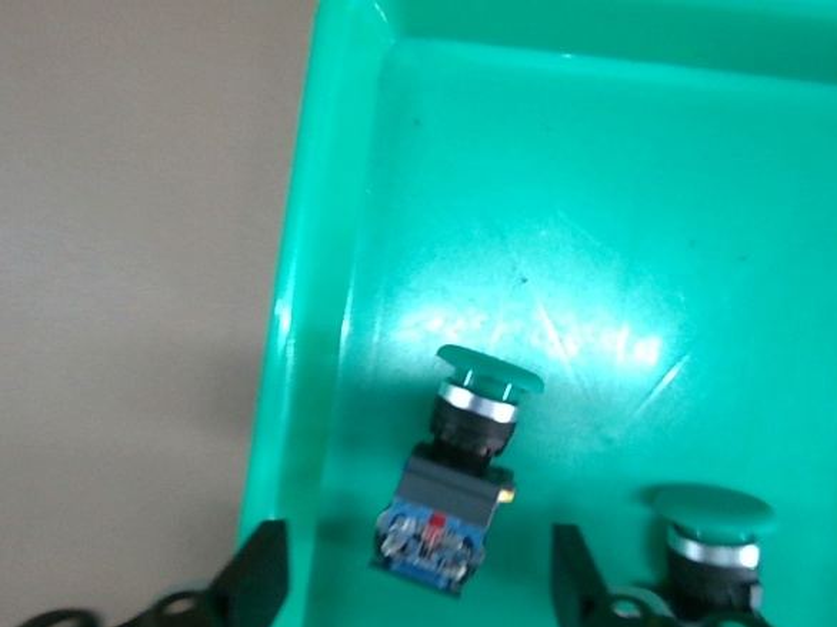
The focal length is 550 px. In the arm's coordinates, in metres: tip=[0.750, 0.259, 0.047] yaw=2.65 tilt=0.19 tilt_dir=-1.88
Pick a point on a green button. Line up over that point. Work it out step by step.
Green button: at (466, 457)
Where the gripper would land: (429, 531)
Gap right in the picture: about 0.011 m
Gap up in the picture: about 0.023 m
Picture right, in the arm's axes = (cos(yaw), sin(yaw)) = (cos(2.65), sin(2.65)) = (-0.882, 0.472)
Picture up, in the arm's axes = (-sin(yaw), cos(yaw)) = (-0.472, -0.882)
Move = gap right * picture right + gap up * picture up = 0.011 * (-0.882, 0.472) + 0.023 * (-0.472, -0.882) = (-0.021, -0.015) m
Goal = tip + move = (0.750, 0.259) + (-0.021, -0.015) = (0.729, 0.244) m
Length of the move = sqrt((-0.021)^2 + (-0.015)^2) = 0.026 m
Lined up before the move (within 0.02 m)? 0.026 >= 0.02, so no
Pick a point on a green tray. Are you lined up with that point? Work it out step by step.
Green tray: at (643, 184)
Where the gripper would land: (429, 531)
Gap right in the picture: about 0.082 m
Gap up in the picture: about 0.124 m
Picture right, in the arm's axes = (cos(yaw), sin(yaw)) = (cos(2.65), sin(2.65)) = (-0.882, 0.472)
Picture up, in the arm's axes = (-sin(yaw), cos(yaw)) = (-0.472, -0.882)
Move = gap right * picture right + gap up * picture up = 0.082 * (-0.882, 0.472) + 0.124 * (-0.472, -0.882) = (-0.131, -0.071) m
Goal = tip + move = (0.750, 0.259) + (-0.131, -0.071) = (0.619, 0.188) m
Length of the move = sqrt((-0.131)^2 + (-0.071)^2) = 0.149 m
Lined up (within 0.02 m)? 0.149 >= 0.02, so no
